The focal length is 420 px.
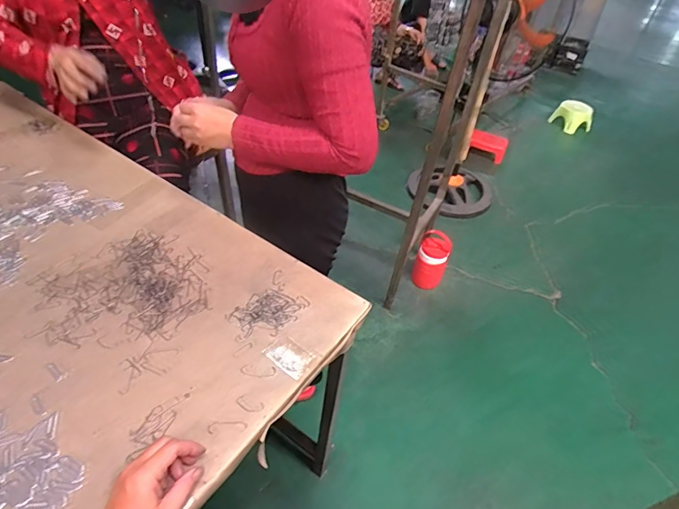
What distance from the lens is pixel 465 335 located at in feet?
5.528

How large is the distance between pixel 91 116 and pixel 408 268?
51.20 inches

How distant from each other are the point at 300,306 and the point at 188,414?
0.757 ft

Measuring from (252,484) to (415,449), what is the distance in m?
0.523

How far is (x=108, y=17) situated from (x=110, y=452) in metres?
1.160

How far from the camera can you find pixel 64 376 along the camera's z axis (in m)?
0.569

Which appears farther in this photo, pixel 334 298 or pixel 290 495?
pixel 290 495

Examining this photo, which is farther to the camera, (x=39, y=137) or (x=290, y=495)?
(x=290, y=495)

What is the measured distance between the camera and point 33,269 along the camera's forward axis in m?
0.687

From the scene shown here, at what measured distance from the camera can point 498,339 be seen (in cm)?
171.1

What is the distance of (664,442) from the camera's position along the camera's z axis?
1.414m

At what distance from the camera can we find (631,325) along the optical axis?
1.827 m

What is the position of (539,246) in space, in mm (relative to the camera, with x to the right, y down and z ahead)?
(1061, -44, 2231)

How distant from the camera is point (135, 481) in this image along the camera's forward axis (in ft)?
1.408

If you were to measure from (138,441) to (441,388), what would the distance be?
48.28 inches

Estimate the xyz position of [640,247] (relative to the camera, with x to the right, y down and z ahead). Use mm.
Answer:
(1596, -35, 2229)

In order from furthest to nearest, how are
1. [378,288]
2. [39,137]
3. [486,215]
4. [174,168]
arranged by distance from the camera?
1. [486,215]
2. [378,288]
3. [174,168]
4. [39,137]

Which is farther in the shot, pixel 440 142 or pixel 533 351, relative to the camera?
pixel 533 351

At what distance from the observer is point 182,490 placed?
455mm

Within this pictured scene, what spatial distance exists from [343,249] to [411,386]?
75.2 cm

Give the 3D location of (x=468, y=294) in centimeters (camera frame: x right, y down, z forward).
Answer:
(57.0, 17.8, 185.3)

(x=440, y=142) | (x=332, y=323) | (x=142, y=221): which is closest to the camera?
(x=332, y=323)

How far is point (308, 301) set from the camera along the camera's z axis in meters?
0.700
